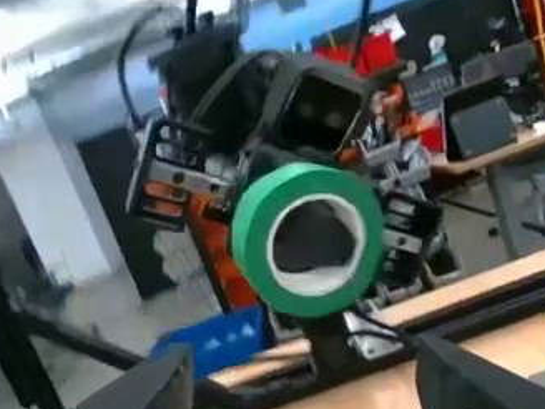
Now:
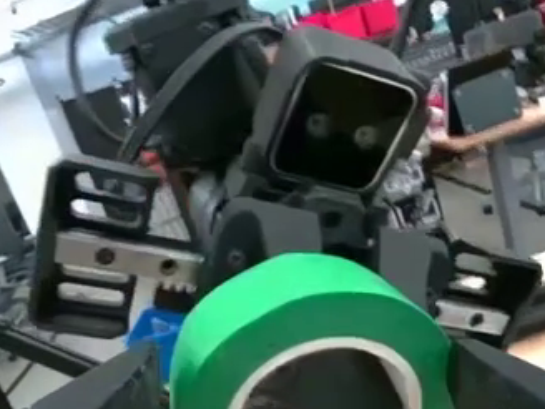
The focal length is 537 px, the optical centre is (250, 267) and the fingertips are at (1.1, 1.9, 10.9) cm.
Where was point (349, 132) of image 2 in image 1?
[324, 116]
